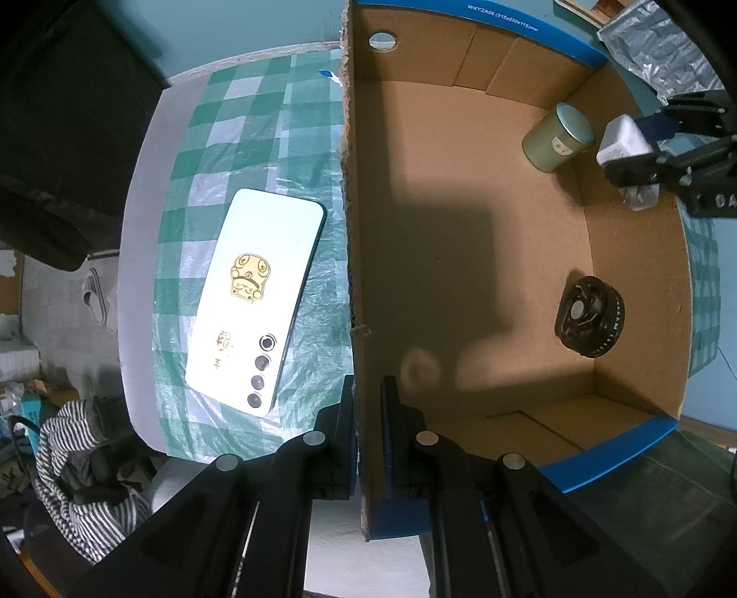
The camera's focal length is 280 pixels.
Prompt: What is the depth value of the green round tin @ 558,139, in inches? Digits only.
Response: 6.0

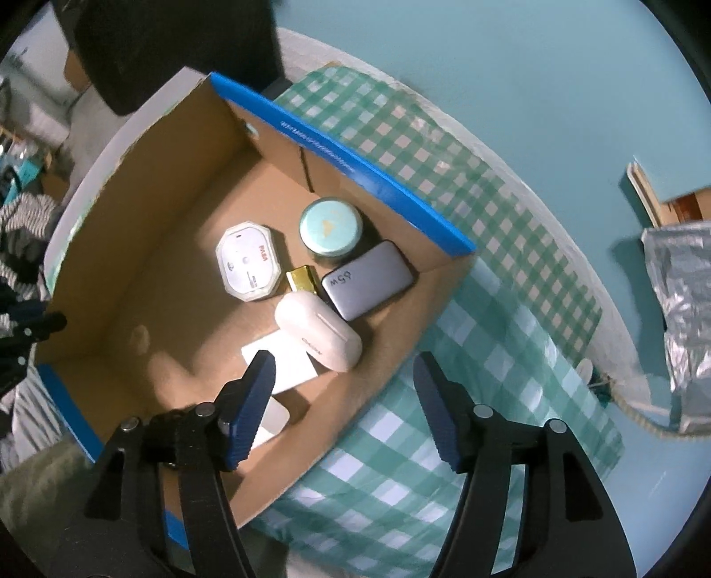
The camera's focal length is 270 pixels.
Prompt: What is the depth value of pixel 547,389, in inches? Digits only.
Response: 9.5

